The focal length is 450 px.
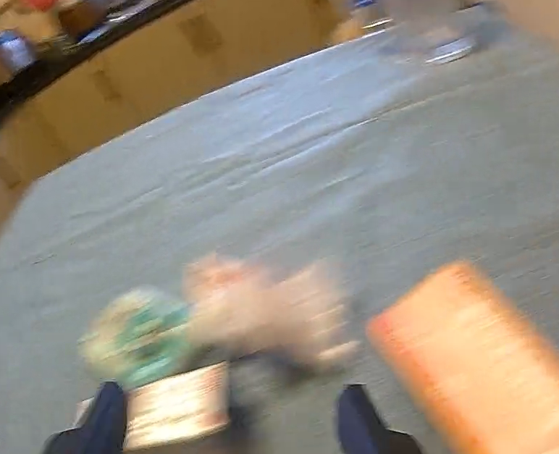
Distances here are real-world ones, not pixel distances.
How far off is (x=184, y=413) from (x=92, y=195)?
14.83 inches

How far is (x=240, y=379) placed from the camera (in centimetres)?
22.8

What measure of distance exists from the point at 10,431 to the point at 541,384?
1.095 ft

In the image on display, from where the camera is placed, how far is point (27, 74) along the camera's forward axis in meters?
1.45

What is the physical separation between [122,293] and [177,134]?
24.6 centimetres

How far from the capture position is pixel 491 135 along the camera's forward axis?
294 mm

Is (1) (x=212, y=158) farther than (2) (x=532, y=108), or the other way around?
(1) (x=212, y=158)

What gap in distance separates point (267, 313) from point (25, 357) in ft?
0.81

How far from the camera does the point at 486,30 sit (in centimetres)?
42.0

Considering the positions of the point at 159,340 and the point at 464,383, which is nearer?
the point at 464,383

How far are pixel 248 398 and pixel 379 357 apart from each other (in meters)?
0.07

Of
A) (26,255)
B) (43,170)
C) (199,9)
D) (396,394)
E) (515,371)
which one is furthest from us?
(43,170)

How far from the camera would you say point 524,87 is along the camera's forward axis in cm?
32.1

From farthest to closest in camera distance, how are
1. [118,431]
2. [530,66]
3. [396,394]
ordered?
[530,66], [396,394], [118,431]

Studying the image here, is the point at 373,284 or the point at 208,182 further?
the point at 208,182

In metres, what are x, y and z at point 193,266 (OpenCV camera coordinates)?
(-0.062, 0.028, 0.315)

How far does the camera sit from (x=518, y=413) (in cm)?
13.8

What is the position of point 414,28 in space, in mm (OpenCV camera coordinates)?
(138, -200, 400)

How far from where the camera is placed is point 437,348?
173mm

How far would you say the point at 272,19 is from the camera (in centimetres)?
131.4

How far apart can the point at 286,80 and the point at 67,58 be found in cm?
123.3

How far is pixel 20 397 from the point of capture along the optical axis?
28.2 centimetres

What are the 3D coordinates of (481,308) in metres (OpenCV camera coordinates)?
(0.089, 0.033, 0.177)
